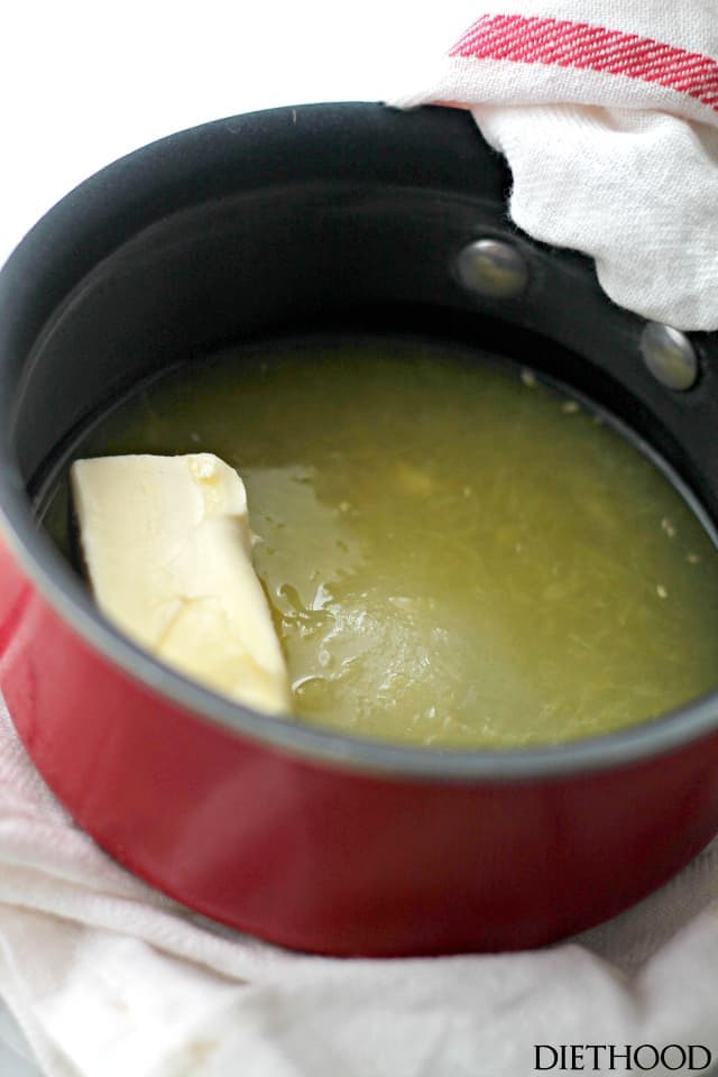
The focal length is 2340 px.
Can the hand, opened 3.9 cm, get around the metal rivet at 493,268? yes
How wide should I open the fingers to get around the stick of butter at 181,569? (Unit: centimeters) 3.3 cm
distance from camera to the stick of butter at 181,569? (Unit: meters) 0.470 m
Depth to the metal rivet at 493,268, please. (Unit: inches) 21.3 in
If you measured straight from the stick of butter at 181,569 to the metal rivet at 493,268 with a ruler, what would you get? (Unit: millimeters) 119 mm
